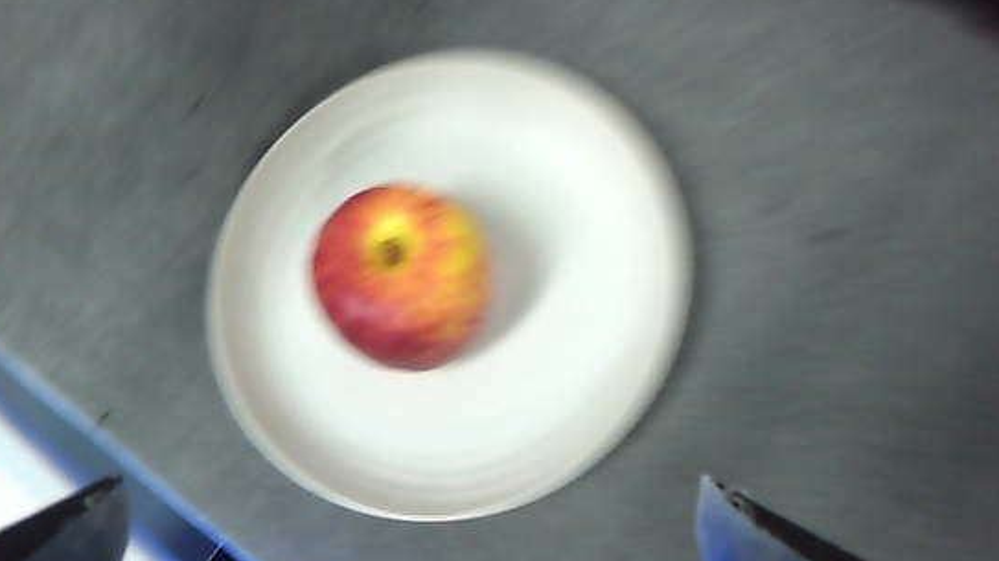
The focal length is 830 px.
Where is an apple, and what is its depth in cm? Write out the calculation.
Pixel: (401, 274)
Edges: (401, 184), (401, 366)
Span in pixels = 366 − 184 = 182 px
Real span ≈ 6.9 cm
Distance from the camera = focal length × real span ÷ span in pixels = 830 × 6.9 ÷ 182 = 31.5 cm
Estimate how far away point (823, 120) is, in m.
0.358
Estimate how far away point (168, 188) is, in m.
0.410
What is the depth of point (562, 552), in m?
0.341
